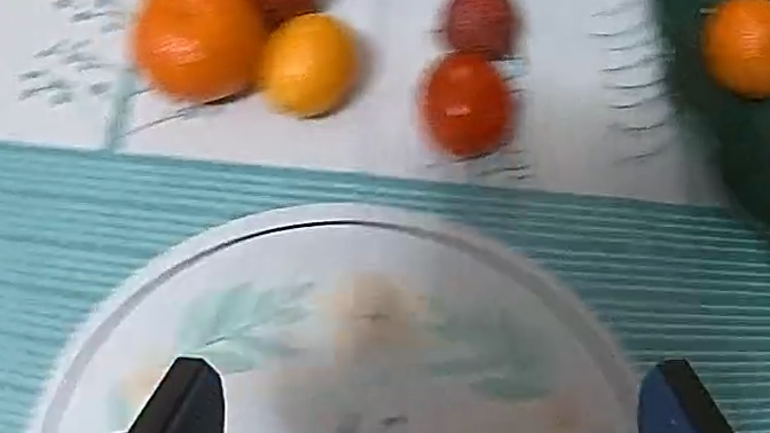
In the picture, is the brown fruit at pixel (480, 15) further left or further right than the orange at pixel (199, 31)? Answer: Right
Please say whether the orange at pixel (199, 31) appears left or right of the red tomato at pixel (468, 103) in the photo. Answer: Left
In the image, should the red tomato at pixel (468, 103) move up or down to reach the orange at pixel (199, 31)? Answer: Up
in the frame, does the small yellow fruit at pixel (308, 62) sit left or right of the brown fruit at pixel (480, 15)? Answer: Left
Would you say the red tomato at pixel (468, 103) is wider than 5.2 cm? Answer: Nope
Is the small yellow fruit at pixel (308, 62) wider than 6.9 cm in width? Answer: Nope
In image coordinates, must the brown fruit at pixel (480, 15) move up or down to reach the red tomato at pixel (468, 103)? Answer: Down
